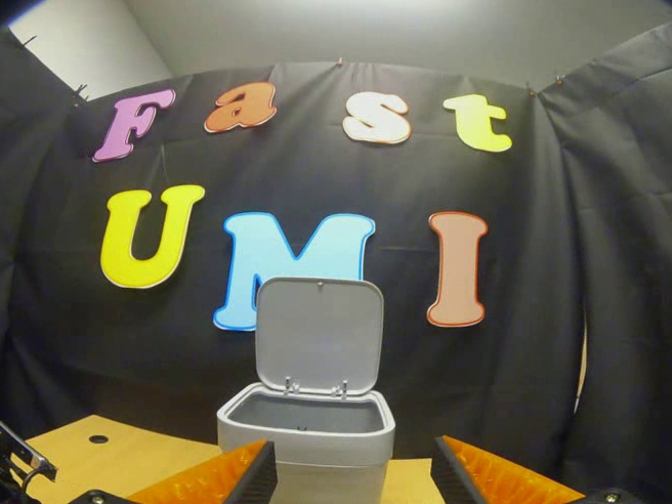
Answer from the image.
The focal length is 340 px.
What's the z-distance of the grey bin from the camera? Round it. Answer "N/A" if you can't see it.
It's roughly 25 centimetres from the lens.
What's the depth to point (x=228, y=145)? Round it.
Roughly 81 centimetres.
